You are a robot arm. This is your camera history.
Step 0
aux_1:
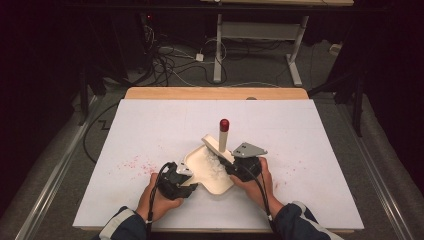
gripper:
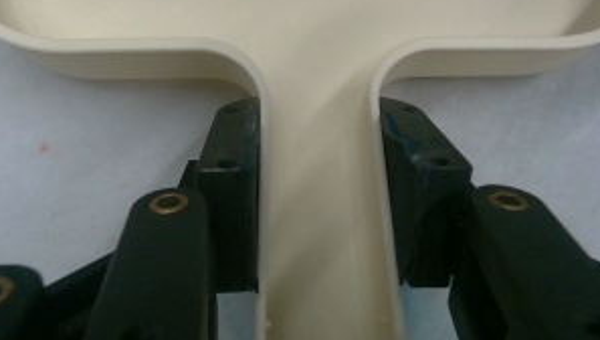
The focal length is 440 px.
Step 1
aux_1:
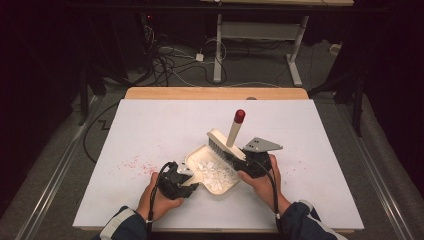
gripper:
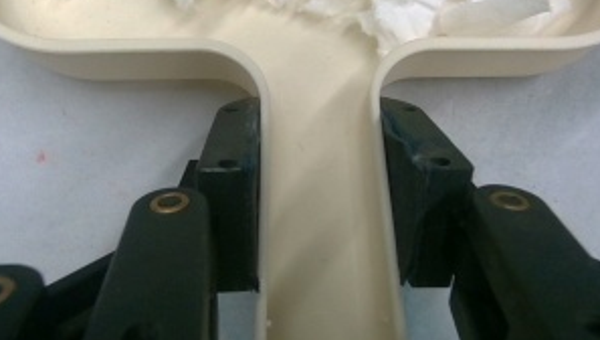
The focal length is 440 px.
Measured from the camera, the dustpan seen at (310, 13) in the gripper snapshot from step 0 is 4in away.
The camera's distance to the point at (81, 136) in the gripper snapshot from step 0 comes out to 5in.
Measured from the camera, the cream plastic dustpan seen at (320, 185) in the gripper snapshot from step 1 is 4in away.
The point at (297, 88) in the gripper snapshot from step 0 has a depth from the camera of 4in.
